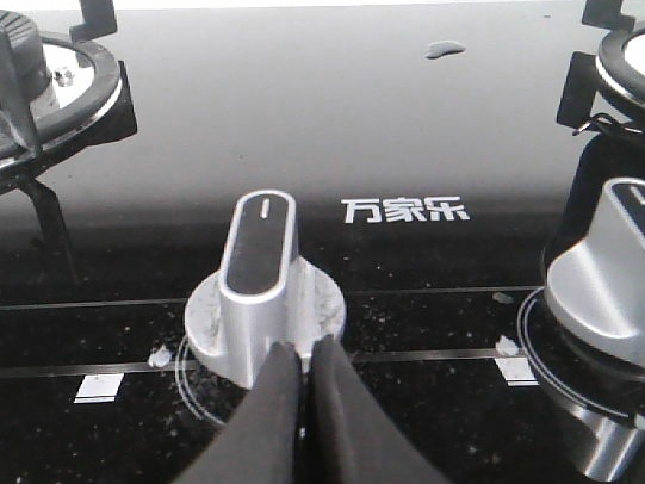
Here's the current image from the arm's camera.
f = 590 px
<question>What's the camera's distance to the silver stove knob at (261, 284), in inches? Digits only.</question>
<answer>5.2</answer>
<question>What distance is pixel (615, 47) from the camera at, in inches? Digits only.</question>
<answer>13.1</answer>
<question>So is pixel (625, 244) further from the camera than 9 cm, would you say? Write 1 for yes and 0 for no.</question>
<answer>1</answer>
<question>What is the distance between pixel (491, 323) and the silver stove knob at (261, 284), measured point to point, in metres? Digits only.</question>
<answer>0.083</answer>
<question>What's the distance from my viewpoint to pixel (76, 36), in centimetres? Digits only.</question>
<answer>35.4</answer>
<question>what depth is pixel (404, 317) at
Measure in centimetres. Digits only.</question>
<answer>18.3</answer>
